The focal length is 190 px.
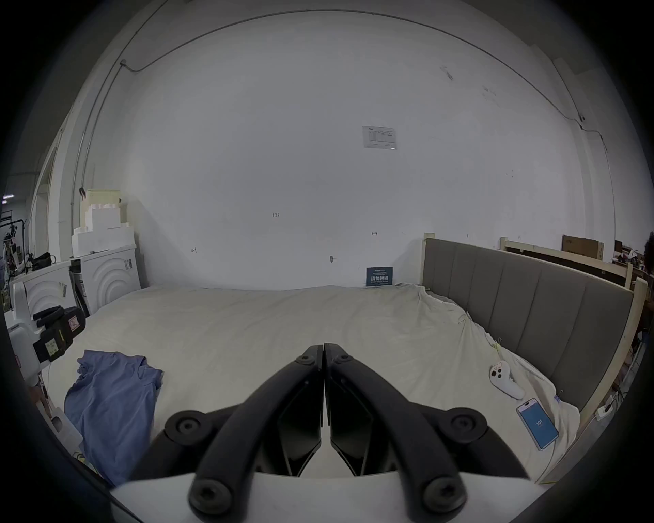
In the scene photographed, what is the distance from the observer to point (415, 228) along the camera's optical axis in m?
1.166

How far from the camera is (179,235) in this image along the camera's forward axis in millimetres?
1153

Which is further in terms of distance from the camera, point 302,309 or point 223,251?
point 223,251

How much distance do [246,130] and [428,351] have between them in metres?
1.528

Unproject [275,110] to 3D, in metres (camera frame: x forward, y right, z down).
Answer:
(1.004, -0.345, -1.010)

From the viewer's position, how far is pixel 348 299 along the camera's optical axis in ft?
3.197

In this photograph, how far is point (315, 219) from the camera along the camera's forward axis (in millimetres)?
1152

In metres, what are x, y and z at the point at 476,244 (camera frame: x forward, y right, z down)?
(1.189, 1.131, -0.133)

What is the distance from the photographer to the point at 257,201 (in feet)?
3.691

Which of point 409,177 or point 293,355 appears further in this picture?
point 409,177

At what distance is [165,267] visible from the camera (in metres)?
1.192

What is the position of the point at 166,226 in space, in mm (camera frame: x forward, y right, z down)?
(1136, -1239, -276)

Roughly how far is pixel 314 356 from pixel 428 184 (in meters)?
1.350

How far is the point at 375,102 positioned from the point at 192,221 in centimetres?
152.2

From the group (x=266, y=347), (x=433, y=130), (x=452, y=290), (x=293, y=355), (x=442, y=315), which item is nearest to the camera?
(x=293, y=355)

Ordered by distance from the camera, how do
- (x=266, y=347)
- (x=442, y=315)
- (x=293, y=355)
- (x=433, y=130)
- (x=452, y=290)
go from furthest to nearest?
(x=433, y=130)
(x=452, y=290)
(x=442, y=315)
(x=266, y=347)
(x=293, y=355)

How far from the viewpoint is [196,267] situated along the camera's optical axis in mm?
1195

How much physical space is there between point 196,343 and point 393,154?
1.423 metres

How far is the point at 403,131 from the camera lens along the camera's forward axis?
1042 mm

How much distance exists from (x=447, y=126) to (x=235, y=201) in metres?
1.612

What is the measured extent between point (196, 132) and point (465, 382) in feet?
6.397

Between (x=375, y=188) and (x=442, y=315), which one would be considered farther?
(x=375, y=188)

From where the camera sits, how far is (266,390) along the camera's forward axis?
0.061m
